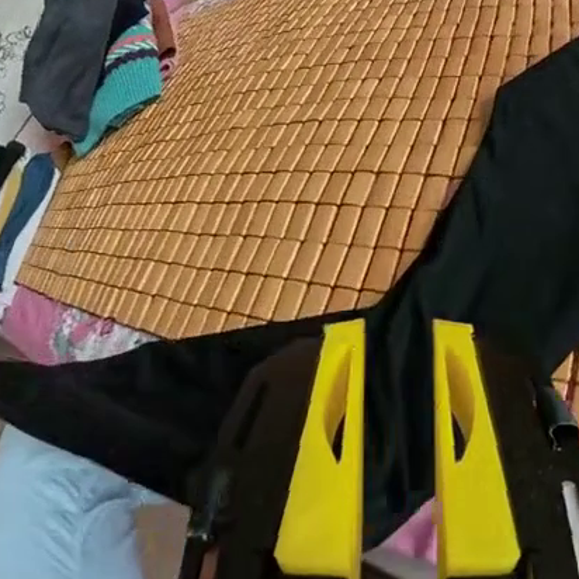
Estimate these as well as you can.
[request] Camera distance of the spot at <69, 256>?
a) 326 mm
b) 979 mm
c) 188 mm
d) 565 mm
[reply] d)
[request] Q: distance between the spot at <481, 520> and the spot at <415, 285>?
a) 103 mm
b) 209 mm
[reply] b)
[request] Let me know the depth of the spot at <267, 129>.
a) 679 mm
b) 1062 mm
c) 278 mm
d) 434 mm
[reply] d)
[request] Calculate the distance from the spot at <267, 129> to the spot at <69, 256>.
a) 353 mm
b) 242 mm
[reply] a)
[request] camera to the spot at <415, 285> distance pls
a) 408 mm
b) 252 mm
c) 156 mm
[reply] b)
